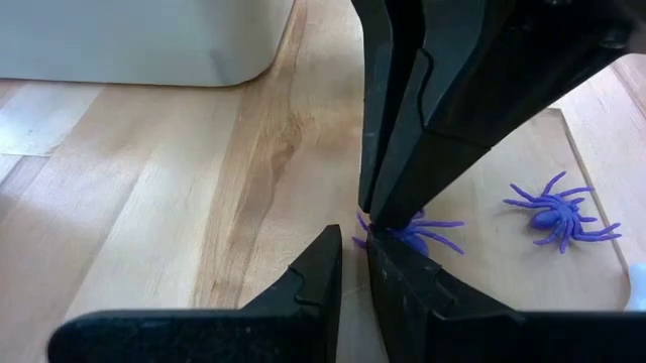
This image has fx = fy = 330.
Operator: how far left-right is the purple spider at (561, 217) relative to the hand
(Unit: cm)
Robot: 7.1cm right.
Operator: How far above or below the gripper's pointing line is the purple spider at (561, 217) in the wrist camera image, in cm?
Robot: 0.7cm up.
